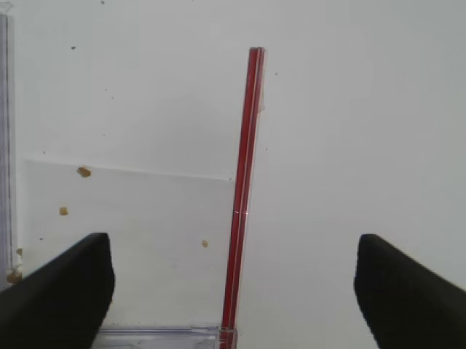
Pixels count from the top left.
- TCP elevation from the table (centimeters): 14.3
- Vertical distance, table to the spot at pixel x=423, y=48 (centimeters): 0.0
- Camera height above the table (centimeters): 25.2
